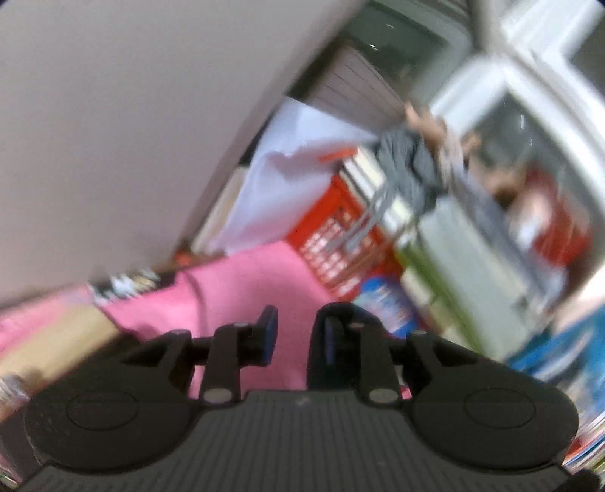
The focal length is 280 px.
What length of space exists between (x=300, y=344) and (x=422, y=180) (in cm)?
25.5

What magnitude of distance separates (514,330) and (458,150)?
0.252 meters

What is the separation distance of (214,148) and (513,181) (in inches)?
15.76

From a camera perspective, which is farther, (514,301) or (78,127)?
(514,301)

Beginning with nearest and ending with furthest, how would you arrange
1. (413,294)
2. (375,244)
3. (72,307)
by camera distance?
1. (72,307)
2. (413,294)
3. (375,244)

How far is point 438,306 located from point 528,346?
193mm

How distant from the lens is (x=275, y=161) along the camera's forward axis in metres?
0.252

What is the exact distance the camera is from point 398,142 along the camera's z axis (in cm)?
36.8

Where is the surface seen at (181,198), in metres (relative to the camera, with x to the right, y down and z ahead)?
(-0.092, -0.035, 0.200)

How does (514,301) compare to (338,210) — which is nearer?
(514,301)

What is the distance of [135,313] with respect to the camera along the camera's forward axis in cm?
21.4

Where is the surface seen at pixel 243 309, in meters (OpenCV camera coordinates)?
(-0.065, 0.071, 0.303)

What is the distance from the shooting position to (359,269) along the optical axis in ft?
1.286

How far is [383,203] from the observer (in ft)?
1.089

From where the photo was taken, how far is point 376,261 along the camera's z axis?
371 millimetres

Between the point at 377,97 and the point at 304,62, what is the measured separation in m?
0.152

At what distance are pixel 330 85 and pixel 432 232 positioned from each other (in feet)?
0.649

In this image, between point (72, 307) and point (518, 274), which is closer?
point (72, 307)

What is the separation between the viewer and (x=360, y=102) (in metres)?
0.275

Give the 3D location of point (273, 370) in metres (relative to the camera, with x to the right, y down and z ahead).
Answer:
(-0.029, 0.130, 0.271)

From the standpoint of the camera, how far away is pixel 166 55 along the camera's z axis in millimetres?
104

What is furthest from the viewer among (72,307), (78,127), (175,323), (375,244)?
(375,244)

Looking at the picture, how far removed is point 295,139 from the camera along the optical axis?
0.242m
